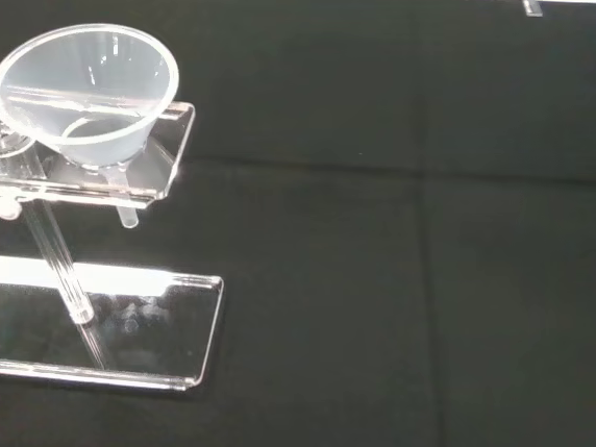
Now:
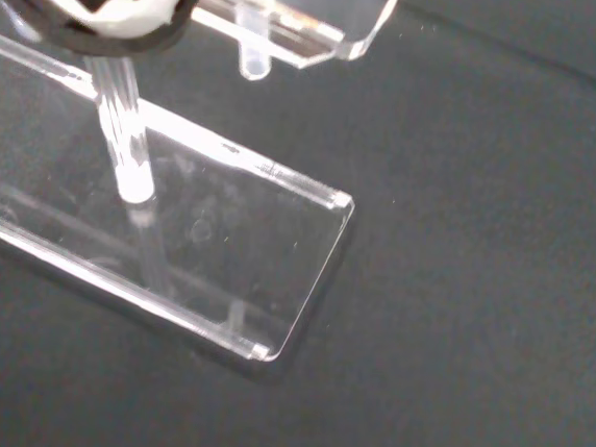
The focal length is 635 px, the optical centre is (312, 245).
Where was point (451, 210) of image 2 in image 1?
[285, 264]
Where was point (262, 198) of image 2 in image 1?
[164, 295]
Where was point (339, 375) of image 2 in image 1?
[241, 379]
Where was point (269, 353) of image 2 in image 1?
[194, 380]
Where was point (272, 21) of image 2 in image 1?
[129, 194]
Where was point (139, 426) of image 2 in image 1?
out of view
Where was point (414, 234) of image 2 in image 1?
[266, 285]
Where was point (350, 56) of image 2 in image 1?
[161, 197]
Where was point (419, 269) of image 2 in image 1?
[274, 304]
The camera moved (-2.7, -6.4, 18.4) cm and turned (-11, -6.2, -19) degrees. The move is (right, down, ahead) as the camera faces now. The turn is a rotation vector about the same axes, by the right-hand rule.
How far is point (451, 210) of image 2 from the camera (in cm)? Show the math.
Match in image 1: (285, 264)
Lens distortion: small
Without the rotation = (285, 264) rotated by (11, 6.2, 19) degrees = (368, 145)
Shift in x = 368 - 451 = -83 px
Pixels from centre = 368 - 312 = 56 px
Depth = (focal length * move right - pixels from centre * move ahead) / shift = (635 * (-2.7) - 56 * 18.4) / (-83) = (-1714.5 - 1030.4) / (-83) = -2744.9 / (-83) = 33.1 cm
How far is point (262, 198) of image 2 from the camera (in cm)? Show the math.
Match in image 1: (164, 295)
Lens distortion: small
Without the rotation = (164, 295) rotated by (11, 6.2, 19) degrees = (245, 136)
Shift in y = 136 - 198 = -62 px
Pixels from centre = 136 - 245 = -109 px
Depth = (focal length * move down - pixels from centre * move ahead) / shift = (635 * (-6.4) - (-109) * 18.4) / (-62) = (-4064 - (-2005.6)) / (-62) = -2058.4 / (-62) = 33.2 cm
